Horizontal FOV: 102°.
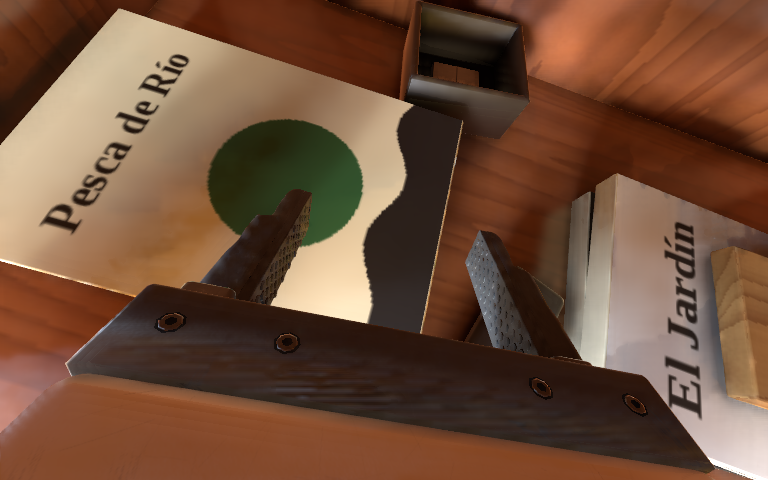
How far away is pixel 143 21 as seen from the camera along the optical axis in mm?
228

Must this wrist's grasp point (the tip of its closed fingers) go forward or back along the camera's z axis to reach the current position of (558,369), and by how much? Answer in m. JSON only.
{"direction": "back", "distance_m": 0.085}

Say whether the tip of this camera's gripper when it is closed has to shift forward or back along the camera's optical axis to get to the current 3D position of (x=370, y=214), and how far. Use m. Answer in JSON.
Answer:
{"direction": "forward", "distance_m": 0.053}

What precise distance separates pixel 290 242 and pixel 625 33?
348mm

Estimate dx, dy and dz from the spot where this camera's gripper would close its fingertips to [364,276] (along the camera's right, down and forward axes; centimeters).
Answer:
(-1.6, 2.8, 3.9)

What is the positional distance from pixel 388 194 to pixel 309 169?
56 mm

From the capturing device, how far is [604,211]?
9.63 inches

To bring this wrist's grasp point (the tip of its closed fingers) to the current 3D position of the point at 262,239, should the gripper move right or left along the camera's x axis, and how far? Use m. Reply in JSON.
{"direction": "left", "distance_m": 0.045}

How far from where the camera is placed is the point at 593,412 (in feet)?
0.197

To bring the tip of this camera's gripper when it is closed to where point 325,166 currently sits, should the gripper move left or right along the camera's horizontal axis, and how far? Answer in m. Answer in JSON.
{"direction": "left", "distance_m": 0.044}

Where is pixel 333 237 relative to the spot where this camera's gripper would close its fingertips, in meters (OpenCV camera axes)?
(-0.036, 0.004, 0.044)

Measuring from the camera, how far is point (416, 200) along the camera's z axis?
0.215 m

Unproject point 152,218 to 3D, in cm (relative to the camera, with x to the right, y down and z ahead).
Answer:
(-13.5, -1.3, 18.3)

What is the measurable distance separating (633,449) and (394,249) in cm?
15.3

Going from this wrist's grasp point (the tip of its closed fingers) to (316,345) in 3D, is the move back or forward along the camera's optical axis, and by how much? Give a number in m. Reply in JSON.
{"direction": "back", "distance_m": 0.094}

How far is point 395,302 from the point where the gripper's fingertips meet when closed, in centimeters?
5.7

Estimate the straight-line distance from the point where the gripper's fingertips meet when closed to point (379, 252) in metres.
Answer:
0.048

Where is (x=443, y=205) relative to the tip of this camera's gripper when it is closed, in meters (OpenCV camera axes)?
(0.037, -0.019, 0.065)

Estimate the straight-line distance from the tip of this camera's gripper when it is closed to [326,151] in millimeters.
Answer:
96

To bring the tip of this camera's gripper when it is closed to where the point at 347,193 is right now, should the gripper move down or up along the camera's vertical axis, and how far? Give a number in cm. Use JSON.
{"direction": "up", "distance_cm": 2.6}
